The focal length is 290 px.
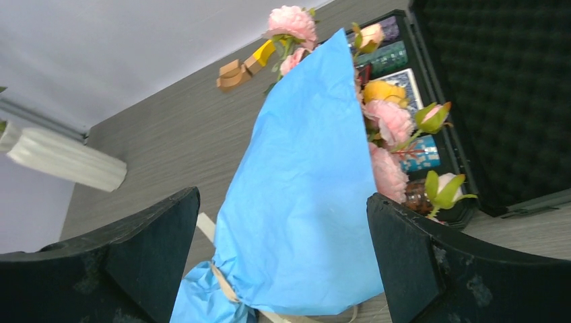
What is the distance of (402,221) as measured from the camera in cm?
10.3

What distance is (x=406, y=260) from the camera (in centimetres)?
10.1

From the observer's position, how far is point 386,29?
0.426 m

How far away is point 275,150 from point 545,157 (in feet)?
0.850

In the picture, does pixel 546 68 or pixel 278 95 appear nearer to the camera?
pixel 546 68

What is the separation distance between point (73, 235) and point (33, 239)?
0.144 m

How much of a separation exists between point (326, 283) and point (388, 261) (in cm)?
16.9

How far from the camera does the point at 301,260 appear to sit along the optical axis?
28.1cm

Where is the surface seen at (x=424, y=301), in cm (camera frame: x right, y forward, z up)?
(4.1, 8.7, -4.2)

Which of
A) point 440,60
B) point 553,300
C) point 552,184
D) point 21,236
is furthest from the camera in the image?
point 21,236

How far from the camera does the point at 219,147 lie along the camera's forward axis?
59.1cm

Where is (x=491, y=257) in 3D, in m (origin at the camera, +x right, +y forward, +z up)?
(0.045, 0.064, -0.021)

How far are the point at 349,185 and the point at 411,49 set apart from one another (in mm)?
256

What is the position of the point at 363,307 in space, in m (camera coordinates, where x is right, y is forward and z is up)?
(0.095, 0.359, -0.180)

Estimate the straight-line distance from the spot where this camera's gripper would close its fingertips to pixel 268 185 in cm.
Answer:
17.1

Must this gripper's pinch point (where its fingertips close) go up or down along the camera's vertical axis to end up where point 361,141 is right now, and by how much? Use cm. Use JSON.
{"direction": "up", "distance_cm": 3.5}

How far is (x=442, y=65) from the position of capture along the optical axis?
374 mm

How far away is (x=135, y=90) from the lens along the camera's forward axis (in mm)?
807

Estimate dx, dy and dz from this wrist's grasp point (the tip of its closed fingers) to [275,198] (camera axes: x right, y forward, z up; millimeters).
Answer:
(-10, 159, -21)

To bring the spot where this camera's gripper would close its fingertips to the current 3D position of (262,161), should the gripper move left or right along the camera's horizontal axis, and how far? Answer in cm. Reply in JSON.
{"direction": "left", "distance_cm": 2.6}

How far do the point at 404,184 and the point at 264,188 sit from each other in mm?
144

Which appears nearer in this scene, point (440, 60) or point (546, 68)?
point (546, 68)

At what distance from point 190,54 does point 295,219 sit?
0.588 meters

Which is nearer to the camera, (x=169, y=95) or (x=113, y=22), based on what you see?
(x=113, y=22)

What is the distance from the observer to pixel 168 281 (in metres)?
0.113

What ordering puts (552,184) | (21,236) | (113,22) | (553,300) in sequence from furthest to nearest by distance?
(21,236)
(113,22)
(552,184)
(553,300)

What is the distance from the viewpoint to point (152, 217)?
0.101 m
